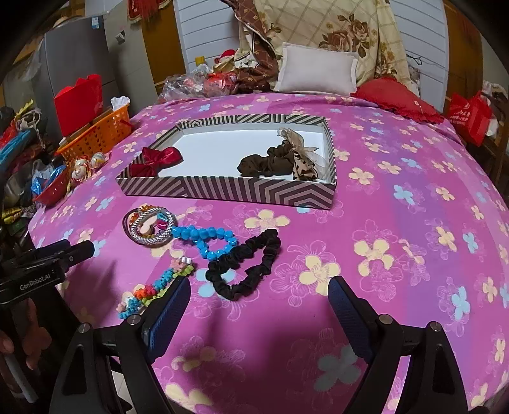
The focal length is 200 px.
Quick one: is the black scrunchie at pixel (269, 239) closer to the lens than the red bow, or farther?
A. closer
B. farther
A.
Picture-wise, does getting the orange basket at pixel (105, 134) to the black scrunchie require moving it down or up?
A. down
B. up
A.
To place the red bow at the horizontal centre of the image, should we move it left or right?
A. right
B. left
A.
